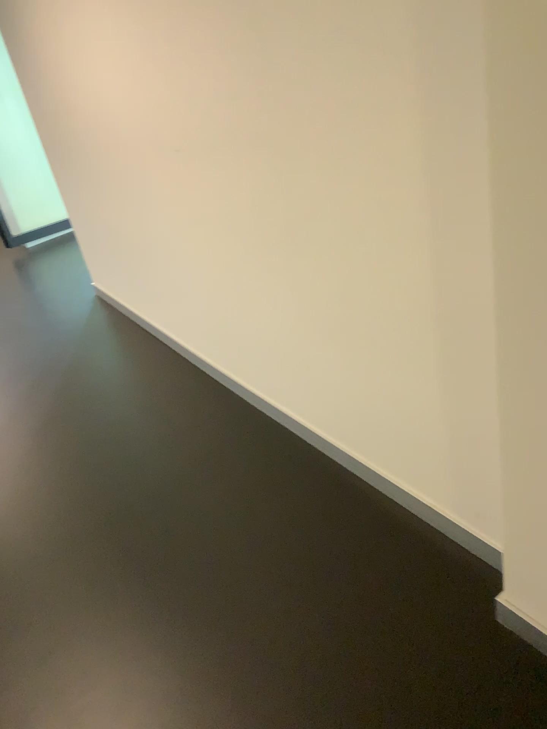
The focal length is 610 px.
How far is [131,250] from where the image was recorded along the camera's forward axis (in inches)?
124

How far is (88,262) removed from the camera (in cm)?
414

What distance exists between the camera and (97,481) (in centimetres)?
238

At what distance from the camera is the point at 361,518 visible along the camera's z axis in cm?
192

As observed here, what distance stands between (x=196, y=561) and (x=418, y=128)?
1399 millimetres

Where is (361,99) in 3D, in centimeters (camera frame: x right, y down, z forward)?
(19, -58, 133)

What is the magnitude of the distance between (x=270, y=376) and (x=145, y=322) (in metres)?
1.47

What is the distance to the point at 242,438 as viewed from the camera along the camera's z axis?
244cm

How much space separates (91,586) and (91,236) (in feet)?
8.01

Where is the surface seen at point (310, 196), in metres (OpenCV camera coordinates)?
(0.10, -0.45, 1.65)

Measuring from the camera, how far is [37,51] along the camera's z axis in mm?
3127

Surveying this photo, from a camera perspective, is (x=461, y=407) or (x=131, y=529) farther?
(x=131, y=529)

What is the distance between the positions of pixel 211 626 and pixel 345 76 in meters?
1.44

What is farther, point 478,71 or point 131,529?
point 131,529

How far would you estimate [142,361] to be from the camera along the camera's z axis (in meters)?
3.22

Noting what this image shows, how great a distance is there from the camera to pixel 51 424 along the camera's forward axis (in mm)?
2842

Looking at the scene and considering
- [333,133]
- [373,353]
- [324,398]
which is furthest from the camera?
[324,398]

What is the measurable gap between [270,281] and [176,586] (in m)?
1.01

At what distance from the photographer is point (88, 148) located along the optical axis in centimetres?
307

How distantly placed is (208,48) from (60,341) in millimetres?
2349

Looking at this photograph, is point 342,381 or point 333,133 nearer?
point 333,133

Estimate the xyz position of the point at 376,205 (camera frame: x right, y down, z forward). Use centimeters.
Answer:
(24, -37, 144)

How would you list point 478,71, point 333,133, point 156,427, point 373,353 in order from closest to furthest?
1. point 478,71
2. point 333,133
3. point 373,353
4. point 156,427
